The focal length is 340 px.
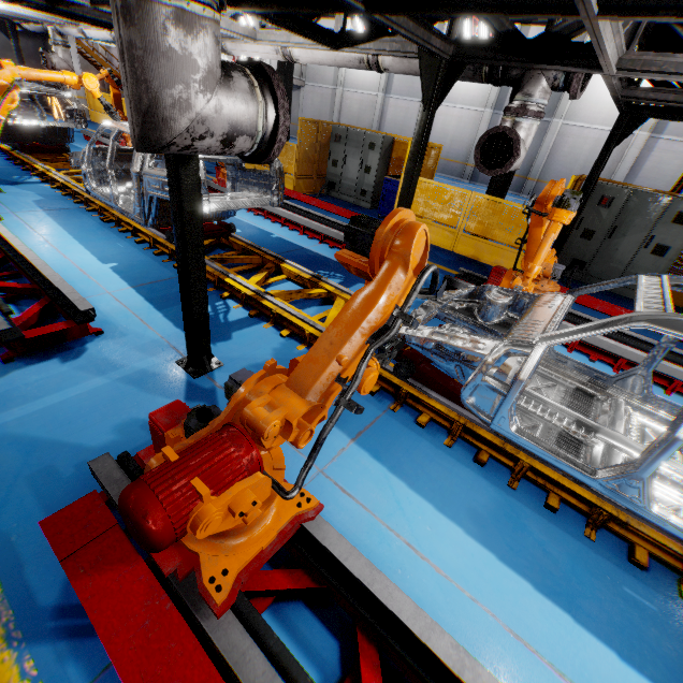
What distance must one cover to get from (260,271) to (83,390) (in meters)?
3.18

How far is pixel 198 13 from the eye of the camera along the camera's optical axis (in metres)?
1.61

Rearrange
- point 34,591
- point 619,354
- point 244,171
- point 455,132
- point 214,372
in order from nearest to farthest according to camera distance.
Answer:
1. point 34,591
2. point 214,372
3. point 619,354
4. point 244,171
5. point 455,132

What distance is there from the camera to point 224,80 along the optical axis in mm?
1881

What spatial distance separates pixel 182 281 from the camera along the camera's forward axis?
10.6 feet

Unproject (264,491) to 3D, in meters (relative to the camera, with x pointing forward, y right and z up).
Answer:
(1.70, -0.38, -0.74)

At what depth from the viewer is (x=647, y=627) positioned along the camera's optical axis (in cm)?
236

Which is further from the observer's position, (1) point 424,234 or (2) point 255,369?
(2) point 255,369

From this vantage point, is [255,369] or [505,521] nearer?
[505,521]

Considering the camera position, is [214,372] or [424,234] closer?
[424,234]

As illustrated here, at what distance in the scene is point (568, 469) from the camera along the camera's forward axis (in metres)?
2.71

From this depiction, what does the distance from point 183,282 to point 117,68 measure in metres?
36.4

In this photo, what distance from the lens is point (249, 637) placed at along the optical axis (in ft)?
5.55

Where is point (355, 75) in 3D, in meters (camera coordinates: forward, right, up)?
(25.46, 1.08, 19.68)

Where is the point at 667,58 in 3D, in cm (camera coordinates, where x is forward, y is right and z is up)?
(352, 334, 290)

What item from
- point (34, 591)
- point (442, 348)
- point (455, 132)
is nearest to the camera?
point (34, 591)

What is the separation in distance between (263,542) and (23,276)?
17.4ft

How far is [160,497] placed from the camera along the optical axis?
134 cm

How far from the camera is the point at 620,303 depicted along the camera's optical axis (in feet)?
25.6

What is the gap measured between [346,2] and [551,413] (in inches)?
170

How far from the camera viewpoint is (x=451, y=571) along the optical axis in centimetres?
246

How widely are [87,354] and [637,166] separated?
81.8 feet

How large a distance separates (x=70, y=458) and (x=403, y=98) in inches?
1122
